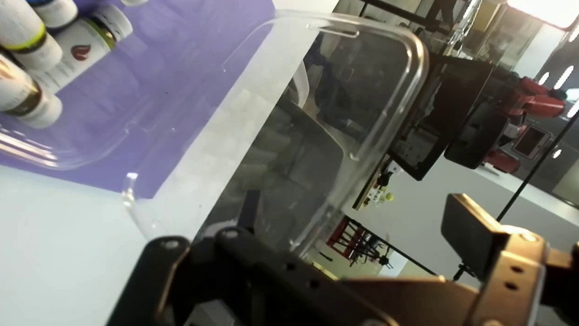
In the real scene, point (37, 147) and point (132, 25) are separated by 4.4 inches, point to point.
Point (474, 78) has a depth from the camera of 61.3 inches.
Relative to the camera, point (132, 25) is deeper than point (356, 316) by 6.8 inches.
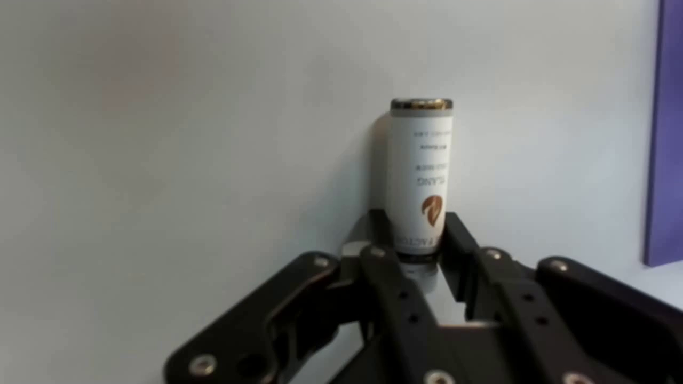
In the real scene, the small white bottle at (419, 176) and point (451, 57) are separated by 2.1 inches, point to point.
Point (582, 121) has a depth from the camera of 6.9 inches.
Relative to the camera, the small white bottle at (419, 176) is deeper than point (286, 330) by 1.7 inches.
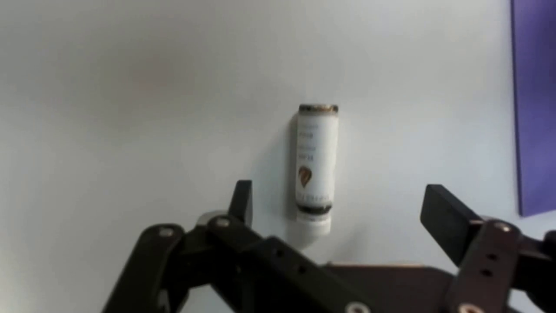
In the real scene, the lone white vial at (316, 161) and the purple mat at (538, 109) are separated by 6.3 inches, point to point.
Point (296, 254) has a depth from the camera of 3.6 inches.
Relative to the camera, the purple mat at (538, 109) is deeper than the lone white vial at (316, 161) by 1.3 inches.
